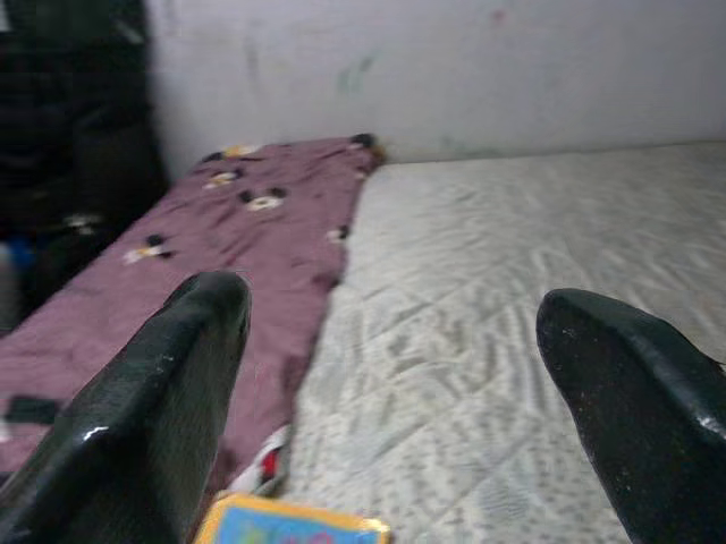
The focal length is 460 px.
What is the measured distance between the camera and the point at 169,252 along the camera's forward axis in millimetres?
1041

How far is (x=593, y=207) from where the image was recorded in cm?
102.4

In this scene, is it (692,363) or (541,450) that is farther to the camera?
(541,450)

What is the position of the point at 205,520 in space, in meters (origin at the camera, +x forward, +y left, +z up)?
(0.466, 0.161, -0.254)

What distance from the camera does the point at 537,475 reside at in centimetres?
49.6

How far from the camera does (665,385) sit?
63 millimetres

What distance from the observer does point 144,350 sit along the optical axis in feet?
0.217

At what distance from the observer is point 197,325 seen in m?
0.073

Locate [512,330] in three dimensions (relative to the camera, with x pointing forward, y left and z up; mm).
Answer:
(705, -228, -90)

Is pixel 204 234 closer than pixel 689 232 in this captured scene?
No

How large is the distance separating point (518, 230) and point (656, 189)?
0.383 m

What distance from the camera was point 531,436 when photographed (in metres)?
0.537

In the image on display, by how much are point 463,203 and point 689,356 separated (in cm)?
109.0

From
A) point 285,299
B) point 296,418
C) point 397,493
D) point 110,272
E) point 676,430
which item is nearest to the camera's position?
point 676,430

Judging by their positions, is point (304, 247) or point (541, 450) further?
point (304, 247)

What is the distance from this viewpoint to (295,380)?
2.127ft

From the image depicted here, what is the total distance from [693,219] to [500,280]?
1.509 feet

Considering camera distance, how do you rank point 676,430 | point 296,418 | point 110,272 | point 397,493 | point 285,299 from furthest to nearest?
point 110,272 → point 285,299 → point 296,418 → point 397,493 → point 676,430

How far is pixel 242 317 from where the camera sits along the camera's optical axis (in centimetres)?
9.7

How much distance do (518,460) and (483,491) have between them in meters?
0.057

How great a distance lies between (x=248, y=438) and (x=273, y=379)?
0.299ft

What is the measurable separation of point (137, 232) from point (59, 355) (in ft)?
1.465

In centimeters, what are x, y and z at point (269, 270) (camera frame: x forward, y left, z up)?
(90.6, 18.7, 0.3)
